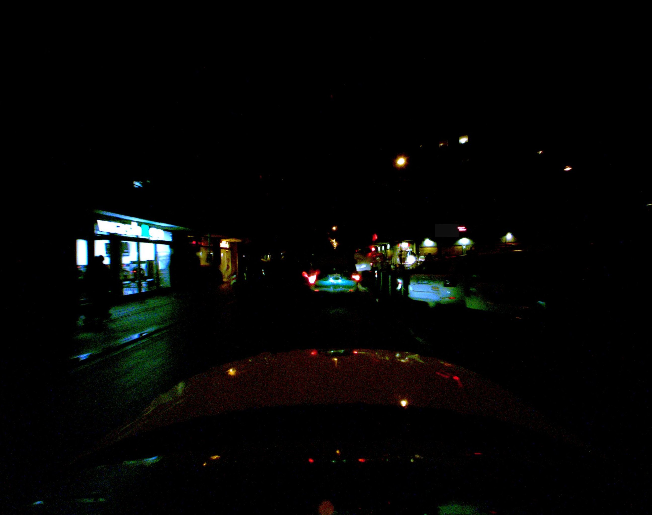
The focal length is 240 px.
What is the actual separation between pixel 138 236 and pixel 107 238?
1.02 metres

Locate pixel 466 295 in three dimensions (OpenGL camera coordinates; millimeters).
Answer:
(2413, -694, -4320)

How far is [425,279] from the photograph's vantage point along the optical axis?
6.60 m

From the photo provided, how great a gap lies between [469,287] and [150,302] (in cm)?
1010

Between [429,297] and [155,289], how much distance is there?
11.1 m

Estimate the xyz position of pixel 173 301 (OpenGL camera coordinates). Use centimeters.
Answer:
(-592, -169, -921)

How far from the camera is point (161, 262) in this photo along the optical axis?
1146 centimetres

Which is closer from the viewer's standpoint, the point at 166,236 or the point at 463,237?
the point at 166,236

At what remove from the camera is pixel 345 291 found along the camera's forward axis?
28.9 ft

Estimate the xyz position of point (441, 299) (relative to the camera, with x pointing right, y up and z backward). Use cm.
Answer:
(281, -109, -616)

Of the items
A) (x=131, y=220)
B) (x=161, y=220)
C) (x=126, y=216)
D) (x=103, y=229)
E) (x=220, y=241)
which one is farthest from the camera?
(x=220, y=241)

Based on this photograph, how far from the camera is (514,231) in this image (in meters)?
27.8

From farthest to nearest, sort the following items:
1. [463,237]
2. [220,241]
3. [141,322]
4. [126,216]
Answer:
[463,237], [220,241], [126,216], [141,322]

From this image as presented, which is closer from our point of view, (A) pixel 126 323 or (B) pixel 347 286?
(A) pixel 126 323

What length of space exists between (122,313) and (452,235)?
31839 millimetres

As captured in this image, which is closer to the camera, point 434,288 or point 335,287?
point 434,288

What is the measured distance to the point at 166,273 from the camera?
1187 cm

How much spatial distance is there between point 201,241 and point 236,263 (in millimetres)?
5409

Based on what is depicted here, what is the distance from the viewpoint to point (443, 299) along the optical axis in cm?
612

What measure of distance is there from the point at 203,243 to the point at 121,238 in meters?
5.65

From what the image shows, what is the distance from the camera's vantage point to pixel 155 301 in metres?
8.92

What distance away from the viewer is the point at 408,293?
24.1 feet

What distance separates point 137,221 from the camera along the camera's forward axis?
361 inches
